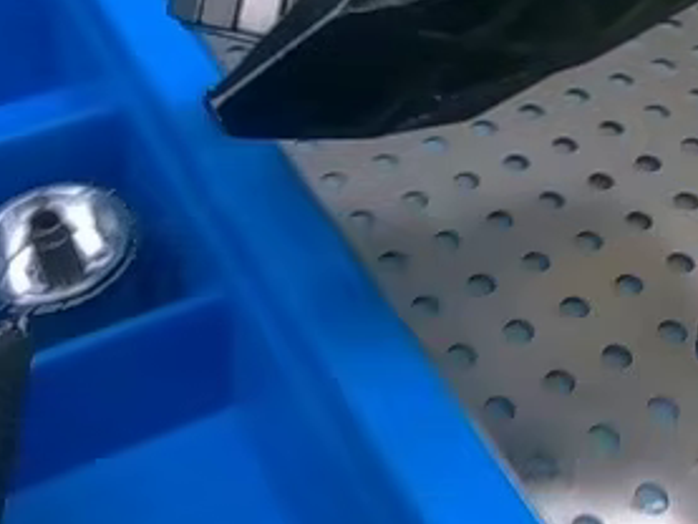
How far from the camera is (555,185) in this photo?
27.5cm

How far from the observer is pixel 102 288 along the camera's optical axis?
0.607 ft

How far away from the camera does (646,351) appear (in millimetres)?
243

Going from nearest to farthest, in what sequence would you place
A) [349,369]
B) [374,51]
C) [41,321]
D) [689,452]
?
[374,51]
[349,369]
[41,321]
[689,452]

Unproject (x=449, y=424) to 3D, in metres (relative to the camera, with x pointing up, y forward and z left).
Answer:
(-0.022, 0.136, -0.013)

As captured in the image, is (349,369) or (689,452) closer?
(349,369)

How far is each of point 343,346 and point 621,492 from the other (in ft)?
0.327

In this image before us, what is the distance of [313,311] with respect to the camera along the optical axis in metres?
0.149

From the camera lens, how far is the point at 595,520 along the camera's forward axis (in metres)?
0.210

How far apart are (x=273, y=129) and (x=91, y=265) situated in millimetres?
84

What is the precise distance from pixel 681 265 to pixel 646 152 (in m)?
0.038

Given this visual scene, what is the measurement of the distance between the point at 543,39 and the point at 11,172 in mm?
124

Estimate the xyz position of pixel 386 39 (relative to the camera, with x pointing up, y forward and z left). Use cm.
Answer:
(2.3, 10.4, -0.4)

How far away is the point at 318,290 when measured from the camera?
15.2 cm

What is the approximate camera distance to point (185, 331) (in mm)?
172

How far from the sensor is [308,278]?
153 millimetres

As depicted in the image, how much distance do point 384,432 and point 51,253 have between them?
8.3 cm

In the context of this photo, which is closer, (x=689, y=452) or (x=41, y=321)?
(x=41, y=321)

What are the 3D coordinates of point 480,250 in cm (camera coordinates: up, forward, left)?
(0.3, 25.8, -3.3)

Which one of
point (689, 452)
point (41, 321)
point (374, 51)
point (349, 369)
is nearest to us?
point (374, 51)

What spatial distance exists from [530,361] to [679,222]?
6.5 cm

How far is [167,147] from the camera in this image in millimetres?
180

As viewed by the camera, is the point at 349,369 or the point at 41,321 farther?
the point at 41,321
